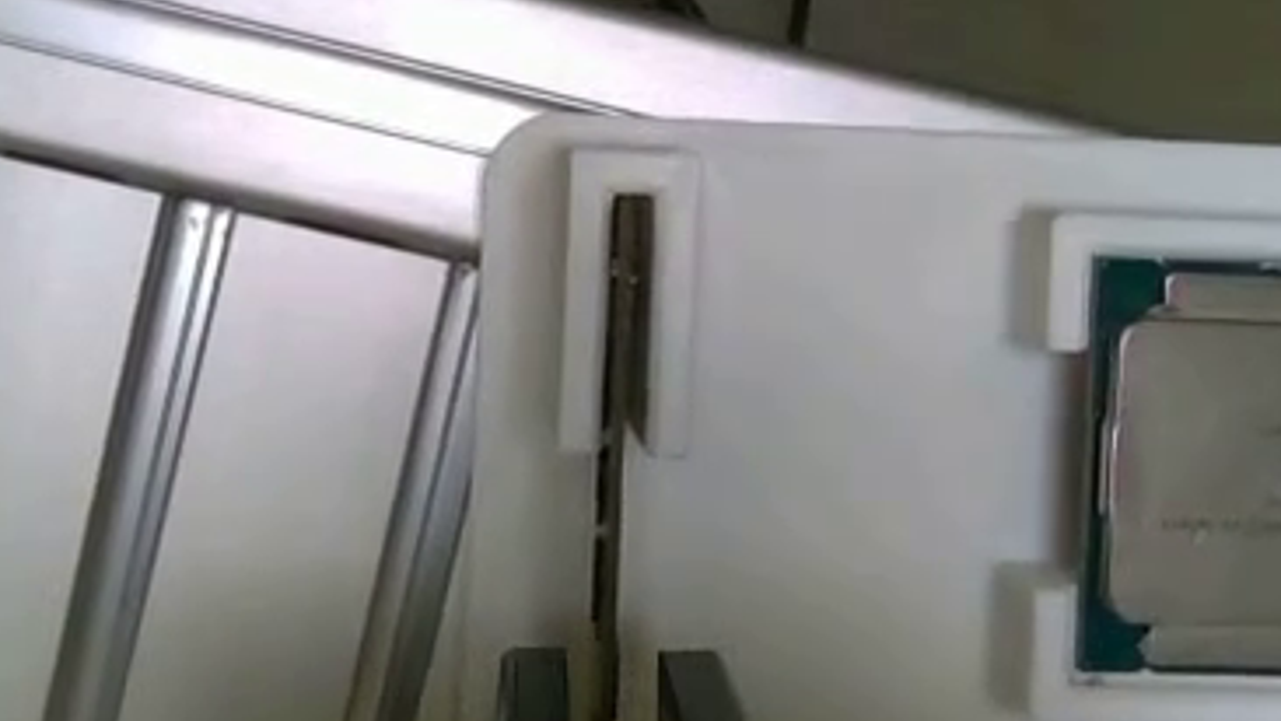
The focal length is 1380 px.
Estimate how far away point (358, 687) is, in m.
0.186
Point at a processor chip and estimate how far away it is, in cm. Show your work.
Position in the image: (1268, 393)
Edge pixels: (1257, 669), (1272, 267)
Apparent size = √((1272 - 1257)² + (669 - 267)²) = 402 px
Physical size ≈ 5.0 cm
Depth = focal length × physical size / apparent size = 1380 × 5.0 / 402 = 17.2 cm
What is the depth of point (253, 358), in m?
0.185
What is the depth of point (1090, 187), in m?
0.181
